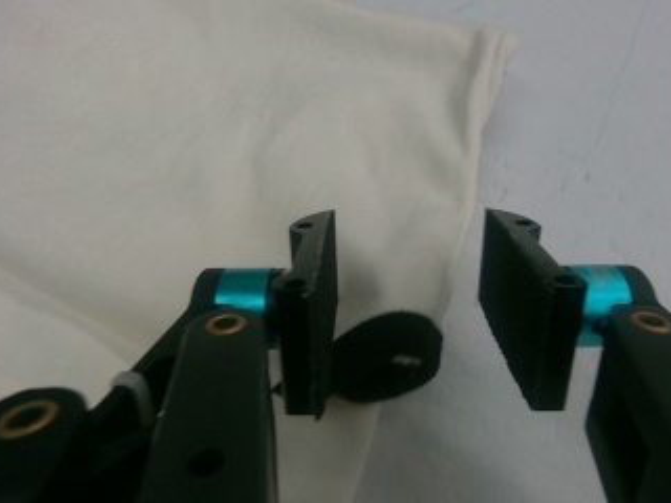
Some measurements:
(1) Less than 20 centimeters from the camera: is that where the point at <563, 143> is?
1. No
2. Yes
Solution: 2
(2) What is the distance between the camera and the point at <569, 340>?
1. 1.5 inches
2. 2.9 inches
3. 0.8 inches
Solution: 2
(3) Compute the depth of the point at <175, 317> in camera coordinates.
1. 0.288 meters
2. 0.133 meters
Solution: 2
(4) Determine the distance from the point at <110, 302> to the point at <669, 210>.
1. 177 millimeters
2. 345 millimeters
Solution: 1
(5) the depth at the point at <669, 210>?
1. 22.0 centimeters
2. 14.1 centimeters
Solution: 2
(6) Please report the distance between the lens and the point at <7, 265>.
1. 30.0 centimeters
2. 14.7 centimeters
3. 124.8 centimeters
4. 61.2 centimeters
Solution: 2
